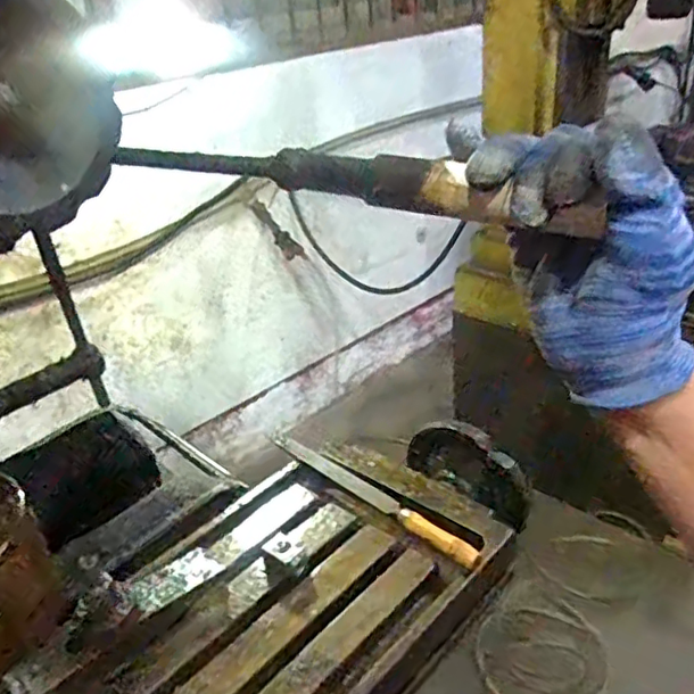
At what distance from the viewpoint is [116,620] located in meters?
0.532

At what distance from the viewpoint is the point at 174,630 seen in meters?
0.546

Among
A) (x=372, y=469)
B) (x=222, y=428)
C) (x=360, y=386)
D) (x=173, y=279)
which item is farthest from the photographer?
(x=360, y=386)

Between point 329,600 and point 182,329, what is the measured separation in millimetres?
1416

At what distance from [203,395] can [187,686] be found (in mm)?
1526

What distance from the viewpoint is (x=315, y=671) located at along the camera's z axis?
0.510 meters

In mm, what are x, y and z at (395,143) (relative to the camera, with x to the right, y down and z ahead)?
(173, -731, 2446)

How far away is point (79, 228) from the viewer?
160.7 cm

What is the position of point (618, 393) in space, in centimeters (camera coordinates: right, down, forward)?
(12.0, 2.0, 29.8)

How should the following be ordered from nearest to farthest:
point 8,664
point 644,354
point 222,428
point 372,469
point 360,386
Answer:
point 644,354 < point 8,664 < point 372,469 < point 222,428 < point 360,386

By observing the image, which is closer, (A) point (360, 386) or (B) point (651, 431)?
(B) point (651, 431)

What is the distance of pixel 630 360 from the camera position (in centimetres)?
28.7

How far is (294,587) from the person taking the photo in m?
0.577

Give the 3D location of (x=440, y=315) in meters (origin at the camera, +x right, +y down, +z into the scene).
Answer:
(0.370, -0.123, 2.676)

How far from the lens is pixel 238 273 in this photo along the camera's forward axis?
1.937m

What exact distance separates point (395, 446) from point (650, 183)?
225.2 centimetres

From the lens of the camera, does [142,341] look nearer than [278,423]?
Yes

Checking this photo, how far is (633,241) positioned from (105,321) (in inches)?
65.38

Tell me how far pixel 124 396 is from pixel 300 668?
1.492m

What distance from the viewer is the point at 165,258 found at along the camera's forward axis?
1.772 m

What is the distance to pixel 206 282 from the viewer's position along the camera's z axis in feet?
6.165

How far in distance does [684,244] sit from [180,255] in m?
1.658

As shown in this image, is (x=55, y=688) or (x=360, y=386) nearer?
(x=55, y=688)
